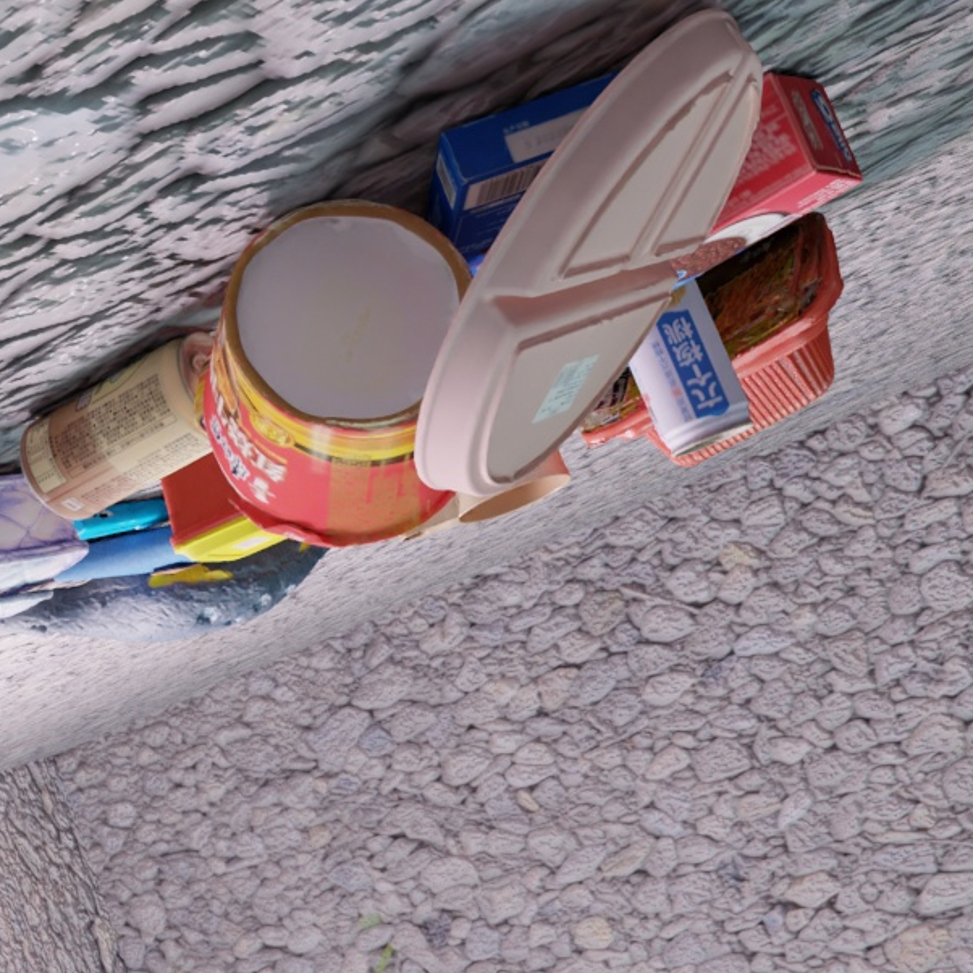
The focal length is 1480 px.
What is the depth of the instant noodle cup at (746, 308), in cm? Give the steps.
Edges: (583, 438), (843, 289)
True size ≈ 19.5 cm
Apparent size = sqrt((843 - 583)^2 + (438 - 289)^2) = 300 px
Distance from the camera = focal length * true size / apparent size = 1480 * 19.5 / 300 = 96.2 cm
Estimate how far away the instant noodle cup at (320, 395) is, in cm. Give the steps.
Edges: (335, 201), (335, 547)
True size ≈ 15.4 cm
Apparent size = 547 - 201 = 346 px
Distance from the camera = focal length * true size / apparent size = 1480 * 15.4 / 346 = 65.9 cm
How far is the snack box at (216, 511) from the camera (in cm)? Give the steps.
Edges: (169, 475), (242, 558)
True size ≈ 7.0 cm
Apparent size = sqrt((242 - 169)^2 + (558 - 475)^2) = 111 px
Distance from the camera = focal length * true size / apparent size = 1480 * 7.0 / 111 = 93.3 cm
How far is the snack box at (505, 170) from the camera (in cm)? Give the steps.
Edges: (613, 75), (473, 265)
True size ≈ 10.7 cm
Apparent size = sqrt((613 - 473)^2 + (265 - 75)^2) = 236 px
Distance from the camera = focal length * true size / apparent size = 1480 * 10.7 / 236 = 67.1 cm
